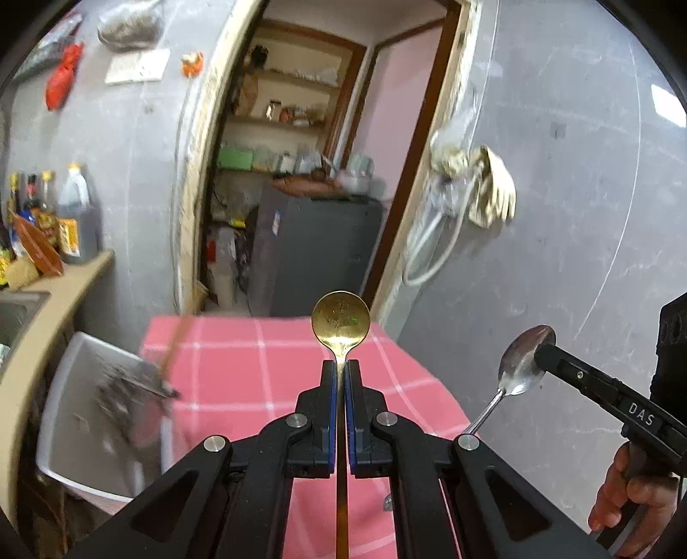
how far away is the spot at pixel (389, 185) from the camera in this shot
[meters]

1.234 m

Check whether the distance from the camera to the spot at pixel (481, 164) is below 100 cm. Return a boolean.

true

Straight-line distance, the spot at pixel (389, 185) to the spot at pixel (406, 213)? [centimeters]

46.1 cm

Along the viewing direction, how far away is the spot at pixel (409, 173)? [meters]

0.841 m

